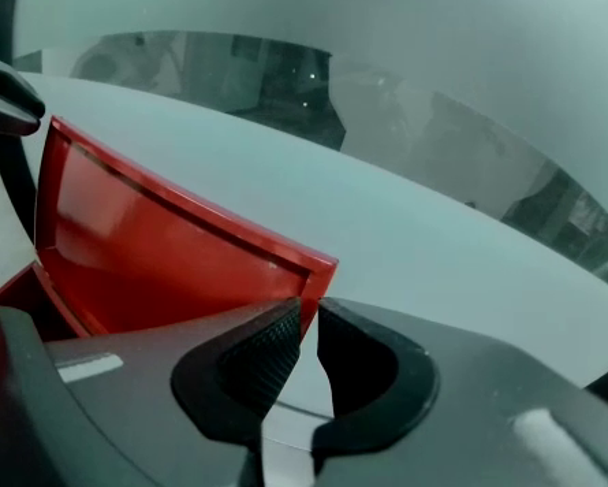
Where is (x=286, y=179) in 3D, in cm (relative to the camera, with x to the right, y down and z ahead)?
(-0.9, -3.0, 9.5)

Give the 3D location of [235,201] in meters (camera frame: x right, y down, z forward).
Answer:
(-0.036, -0.021, 0.103)

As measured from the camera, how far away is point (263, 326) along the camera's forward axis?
0.084 m

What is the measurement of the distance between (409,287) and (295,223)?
70mm

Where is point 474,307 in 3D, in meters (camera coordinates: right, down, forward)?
(0.101, 0.043, 0.105)

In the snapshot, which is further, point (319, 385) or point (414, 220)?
point (319, 385)

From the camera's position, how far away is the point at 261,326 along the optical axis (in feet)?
0.273

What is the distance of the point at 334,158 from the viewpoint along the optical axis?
0.089 m

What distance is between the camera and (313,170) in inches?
3.62

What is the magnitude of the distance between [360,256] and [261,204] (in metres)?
0.056

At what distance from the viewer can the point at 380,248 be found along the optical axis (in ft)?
0.326

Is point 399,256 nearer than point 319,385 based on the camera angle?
Yes

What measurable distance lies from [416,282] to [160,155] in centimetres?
16.2

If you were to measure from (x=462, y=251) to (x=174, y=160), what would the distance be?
16.7cm

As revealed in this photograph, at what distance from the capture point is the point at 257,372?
0.266ft

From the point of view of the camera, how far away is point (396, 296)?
10.9cm

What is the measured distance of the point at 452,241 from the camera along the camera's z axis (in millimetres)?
94

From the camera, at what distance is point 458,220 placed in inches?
3.54

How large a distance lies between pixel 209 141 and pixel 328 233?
78mm
